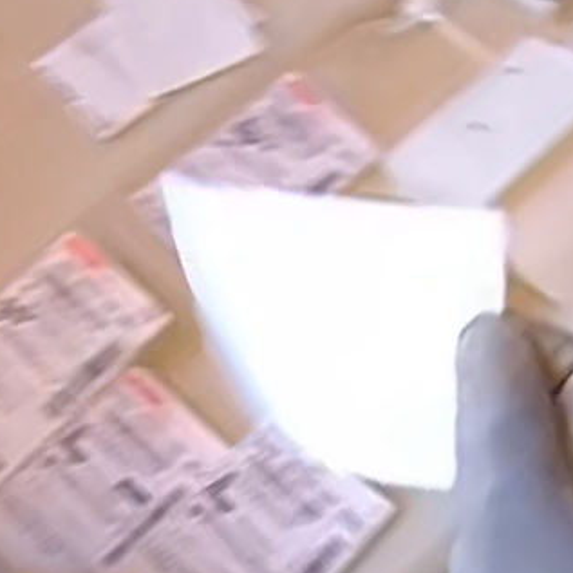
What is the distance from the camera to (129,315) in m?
0.617

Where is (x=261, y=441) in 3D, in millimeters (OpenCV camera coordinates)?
(-12, 76, 580)

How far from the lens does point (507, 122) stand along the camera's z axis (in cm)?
66.3

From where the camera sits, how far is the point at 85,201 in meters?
0.665

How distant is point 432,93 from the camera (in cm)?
69.0

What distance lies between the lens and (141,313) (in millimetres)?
618

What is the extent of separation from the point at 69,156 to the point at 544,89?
11.00 inches

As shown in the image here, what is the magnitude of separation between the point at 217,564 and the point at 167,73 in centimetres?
29.9

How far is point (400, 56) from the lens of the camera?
2.320 feet

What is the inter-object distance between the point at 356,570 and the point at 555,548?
1.010ft

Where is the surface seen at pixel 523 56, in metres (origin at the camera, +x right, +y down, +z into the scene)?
(0.141, -0.136, 0.687)

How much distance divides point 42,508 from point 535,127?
0.337 meters

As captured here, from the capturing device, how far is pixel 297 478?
571mm

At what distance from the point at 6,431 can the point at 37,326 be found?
0.056 metres

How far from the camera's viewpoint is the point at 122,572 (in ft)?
1.785

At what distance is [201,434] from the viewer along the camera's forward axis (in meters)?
0.599

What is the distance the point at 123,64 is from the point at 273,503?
288 mm

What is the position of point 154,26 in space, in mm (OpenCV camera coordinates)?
(-81, -159, 711)
